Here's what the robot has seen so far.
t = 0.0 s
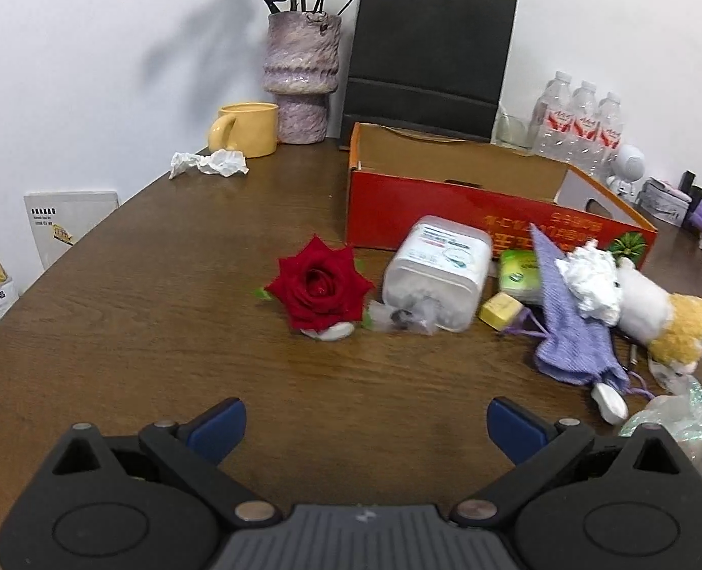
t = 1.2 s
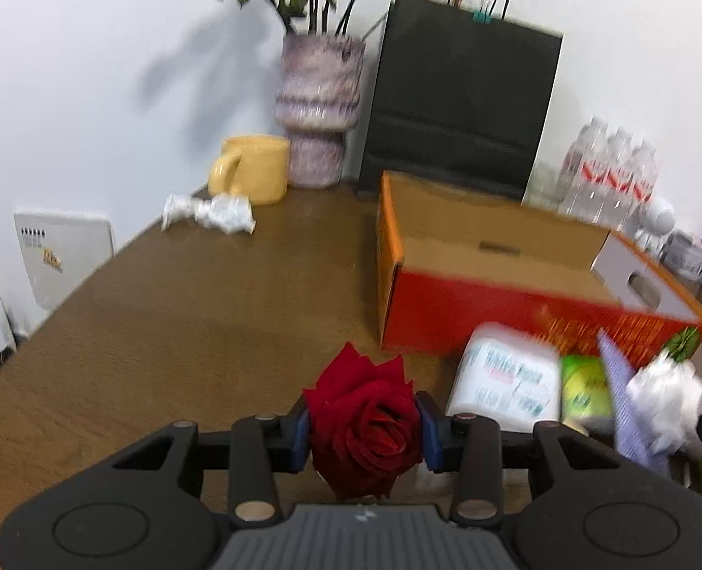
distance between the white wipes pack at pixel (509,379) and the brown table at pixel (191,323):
225mm.
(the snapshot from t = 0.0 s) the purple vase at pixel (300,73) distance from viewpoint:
557mm.
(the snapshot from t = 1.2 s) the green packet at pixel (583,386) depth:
224mm.
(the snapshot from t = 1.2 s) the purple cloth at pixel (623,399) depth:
186mm.
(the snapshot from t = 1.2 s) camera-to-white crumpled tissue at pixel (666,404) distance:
176mm.
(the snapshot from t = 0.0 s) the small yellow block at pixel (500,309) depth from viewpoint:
260mm.
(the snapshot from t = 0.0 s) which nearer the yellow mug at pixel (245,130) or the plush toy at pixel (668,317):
The plush toy.
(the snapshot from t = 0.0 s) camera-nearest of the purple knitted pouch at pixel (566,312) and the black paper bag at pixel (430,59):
The purple knitted pouch.
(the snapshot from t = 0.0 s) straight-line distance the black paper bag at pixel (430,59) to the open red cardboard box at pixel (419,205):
388mm.
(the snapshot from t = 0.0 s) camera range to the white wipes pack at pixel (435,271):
241mm.
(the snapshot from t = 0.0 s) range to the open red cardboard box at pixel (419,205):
308mm.
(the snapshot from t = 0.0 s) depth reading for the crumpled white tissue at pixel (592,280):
241mm.
